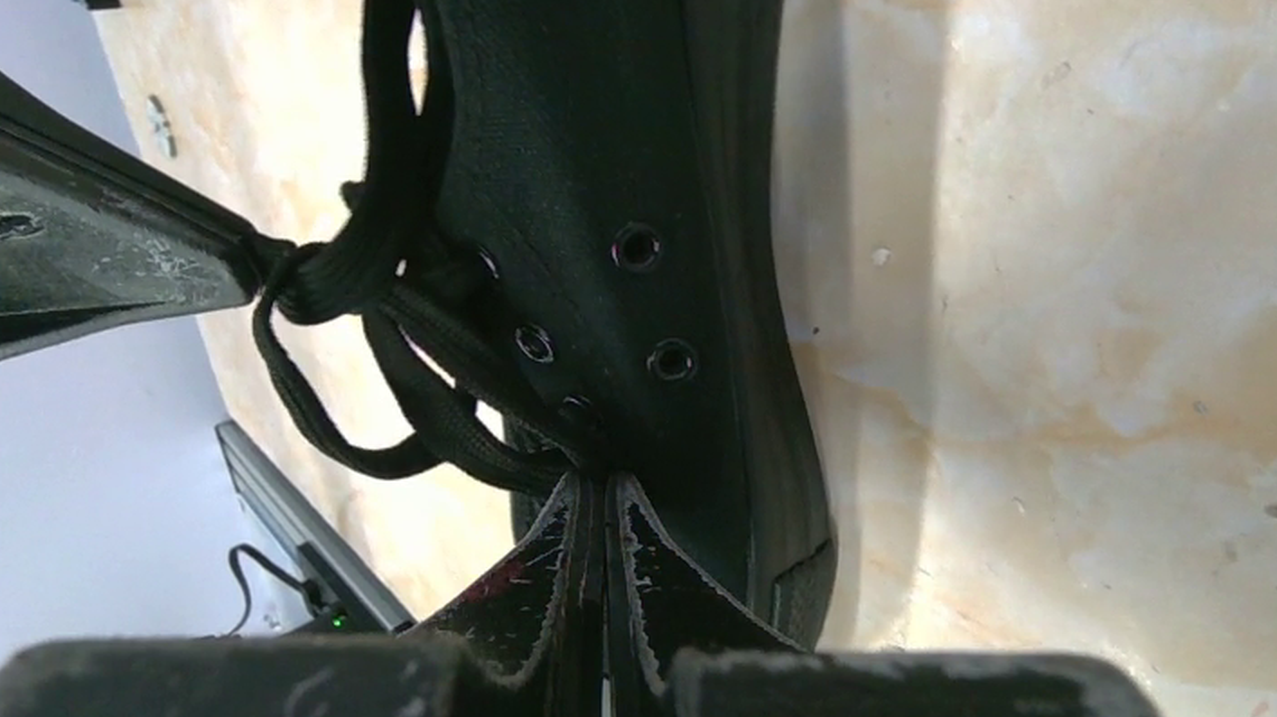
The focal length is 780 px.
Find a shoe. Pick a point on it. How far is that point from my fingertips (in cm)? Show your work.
Where the fingertips would meet: at (602, 485), depth: about 14.9 cm
Shoe: at (546, 259), depth: about 12.6 cm
Ahead = object depth - fingertip depth = 12.6 - 14.9 = -2.3 cm
Right of the fingertips: about -0.8 cm
Down from the fingertips: about -3.9 cm
Distance = sqrt(ahead^2 + right^2 + down^2) = sqrt((-2.3)^2 + (-0.8)^2 + (-3.9)^2) = 4.6 cm
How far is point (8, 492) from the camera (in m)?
0.65
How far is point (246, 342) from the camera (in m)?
0.54
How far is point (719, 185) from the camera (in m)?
0.13
